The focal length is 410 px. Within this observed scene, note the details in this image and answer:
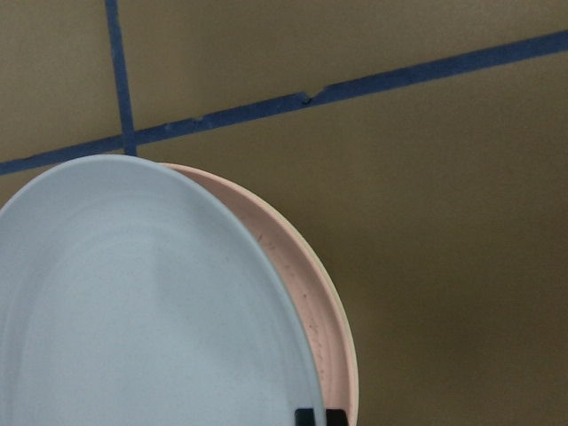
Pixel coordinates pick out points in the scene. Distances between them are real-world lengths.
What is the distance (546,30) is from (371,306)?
167 millimetres

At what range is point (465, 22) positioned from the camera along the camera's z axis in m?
0.214

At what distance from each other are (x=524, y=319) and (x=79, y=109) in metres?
0.312

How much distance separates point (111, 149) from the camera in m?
0.287

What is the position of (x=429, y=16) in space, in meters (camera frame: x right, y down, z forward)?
(0.077, -0.105, 0.220)

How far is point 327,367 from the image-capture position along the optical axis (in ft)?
0.717

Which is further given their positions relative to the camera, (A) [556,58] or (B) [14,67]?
(B) [14,67]

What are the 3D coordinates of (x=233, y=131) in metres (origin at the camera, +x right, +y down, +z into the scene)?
(-0.032, -0.050, 0.257)

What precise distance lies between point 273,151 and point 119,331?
0.426 feet

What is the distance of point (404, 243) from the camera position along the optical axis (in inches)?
8.88

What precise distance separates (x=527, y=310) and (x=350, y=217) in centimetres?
10.1

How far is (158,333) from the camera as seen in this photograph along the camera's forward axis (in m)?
0.192

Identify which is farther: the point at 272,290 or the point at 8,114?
the point at 8,114

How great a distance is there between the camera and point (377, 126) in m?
0.229

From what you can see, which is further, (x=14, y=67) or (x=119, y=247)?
(x=14, y=67)

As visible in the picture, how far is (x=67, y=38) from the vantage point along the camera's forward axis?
299 millimetres

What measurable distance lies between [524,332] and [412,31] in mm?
168

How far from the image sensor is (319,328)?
22.0 centimetres

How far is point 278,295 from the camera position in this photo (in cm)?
16.6

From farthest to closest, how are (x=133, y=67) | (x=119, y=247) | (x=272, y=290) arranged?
(x=133, y=67)
(x=119, y=247)
(x=272, y=290)

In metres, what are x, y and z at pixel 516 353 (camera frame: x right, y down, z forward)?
(0.118, 0.073, 0.209)

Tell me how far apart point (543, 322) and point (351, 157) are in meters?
0.129

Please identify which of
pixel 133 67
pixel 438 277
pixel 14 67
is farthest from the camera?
pixel 14 67
